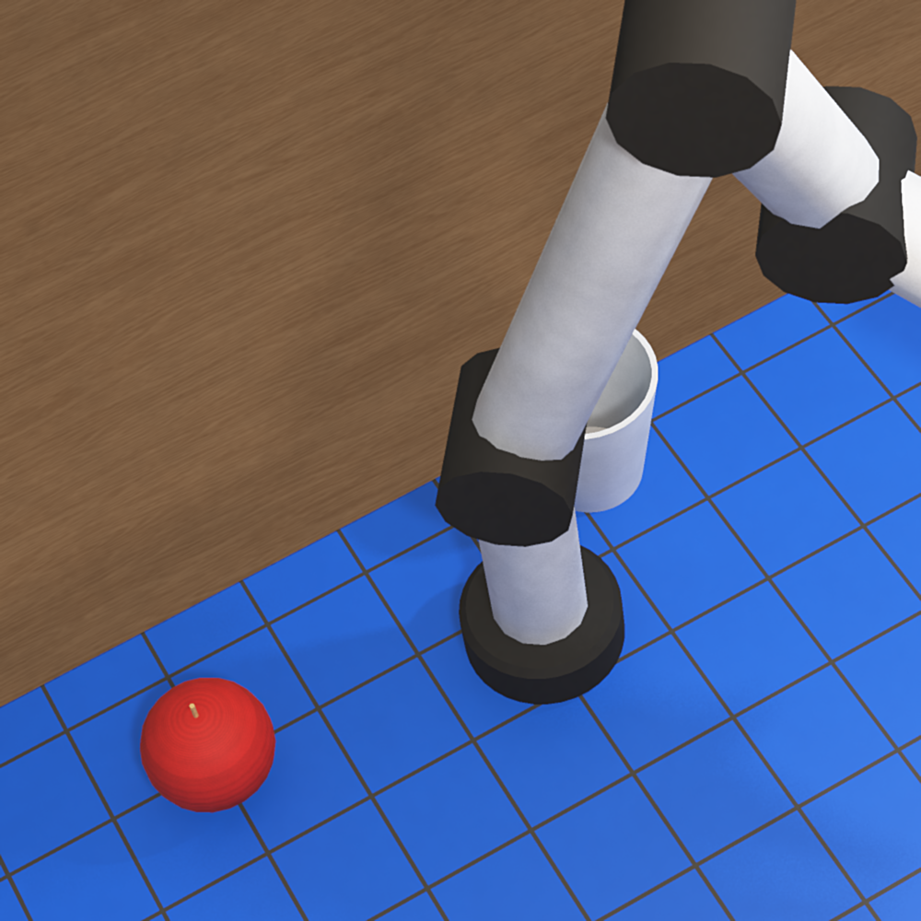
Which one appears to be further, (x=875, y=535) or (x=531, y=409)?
(x=875, y=535)

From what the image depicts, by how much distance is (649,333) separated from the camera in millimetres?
2389

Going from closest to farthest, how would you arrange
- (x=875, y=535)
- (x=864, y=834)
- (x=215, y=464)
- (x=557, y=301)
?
1. (x=557, y=301)
2. (x=864, y=834)
3. (x=875, y=535)
4. (x=215, y=464)

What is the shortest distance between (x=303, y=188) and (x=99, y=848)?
130.7 centimetres

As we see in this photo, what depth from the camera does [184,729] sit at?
50.01 inches

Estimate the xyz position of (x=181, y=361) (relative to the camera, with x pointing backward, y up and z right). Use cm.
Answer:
(-243.0, 9.3, -26.1)

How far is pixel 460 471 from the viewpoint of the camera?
3.823 ft

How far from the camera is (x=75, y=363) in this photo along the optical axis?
2.442 m

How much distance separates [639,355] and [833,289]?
0.795ft

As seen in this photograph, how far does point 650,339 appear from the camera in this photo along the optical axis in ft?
7.827

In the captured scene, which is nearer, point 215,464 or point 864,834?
point 864,834

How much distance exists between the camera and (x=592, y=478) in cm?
134.9

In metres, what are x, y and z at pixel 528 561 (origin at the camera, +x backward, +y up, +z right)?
(-1.239, -0.048, 0.032)

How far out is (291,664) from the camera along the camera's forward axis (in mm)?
1355

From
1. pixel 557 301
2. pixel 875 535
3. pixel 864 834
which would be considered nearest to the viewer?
pixel 557 301

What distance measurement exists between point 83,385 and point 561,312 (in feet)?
4.635

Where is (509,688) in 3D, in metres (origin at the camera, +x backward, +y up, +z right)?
(-1.316, -0.115, 0.025)

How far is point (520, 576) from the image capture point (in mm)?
1251

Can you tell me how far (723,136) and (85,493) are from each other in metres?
1.490

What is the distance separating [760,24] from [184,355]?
154.8 centimetres

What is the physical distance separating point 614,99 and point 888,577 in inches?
19.02

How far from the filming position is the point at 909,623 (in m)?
1.329

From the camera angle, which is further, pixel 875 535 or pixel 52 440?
pixel 52 440
